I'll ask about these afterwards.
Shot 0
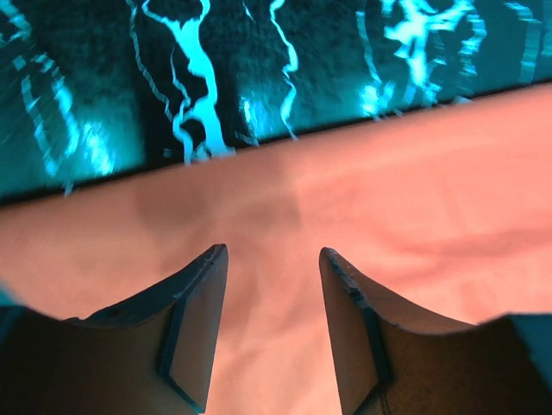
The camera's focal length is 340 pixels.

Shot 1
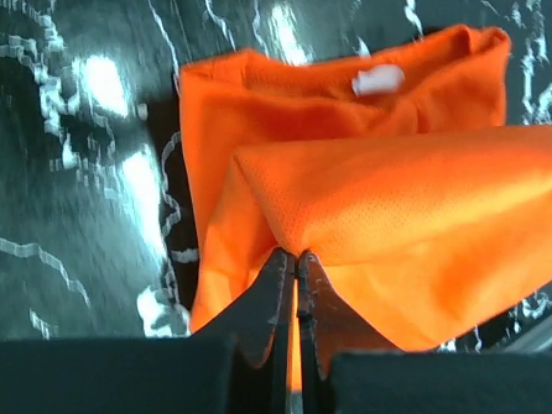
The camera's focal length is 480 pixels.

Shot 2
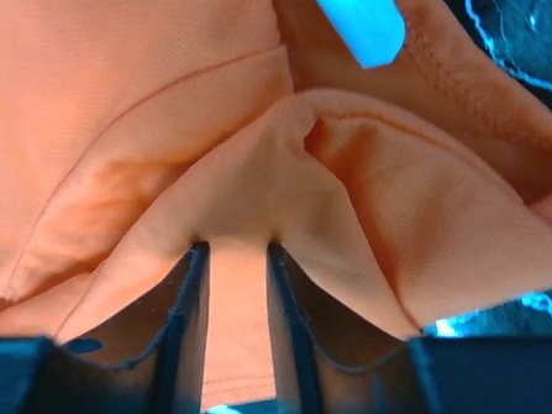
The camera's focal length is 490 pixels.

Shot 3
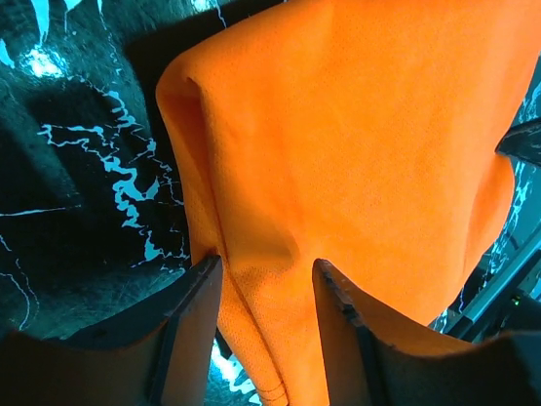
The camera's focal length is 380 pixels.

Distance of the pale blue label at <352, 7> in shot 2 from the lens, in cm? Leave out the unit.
10.5

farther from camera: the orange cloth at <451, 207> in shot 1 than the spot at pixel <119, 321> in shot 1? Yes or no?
No

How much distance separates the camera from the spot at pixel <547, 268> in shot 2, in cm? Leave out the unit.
13.0

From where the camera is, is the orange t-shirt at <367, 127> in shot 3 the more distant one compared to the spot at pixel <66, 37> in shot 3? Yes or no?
Yes

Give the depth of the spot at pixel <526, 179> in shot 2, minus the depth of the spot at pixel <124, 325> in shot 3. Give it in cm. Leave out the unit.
5.1

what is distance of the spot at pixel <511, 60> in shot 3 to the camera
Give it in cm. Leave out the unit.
20.1

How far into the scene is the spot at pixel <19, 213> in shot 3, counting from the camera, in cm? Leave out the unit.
10.5

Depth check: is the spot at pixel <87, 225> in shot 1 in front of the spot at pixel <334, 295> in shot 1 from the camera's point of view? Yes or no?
No

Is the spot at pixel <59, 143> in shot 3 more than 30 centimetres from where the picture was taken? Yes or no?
No

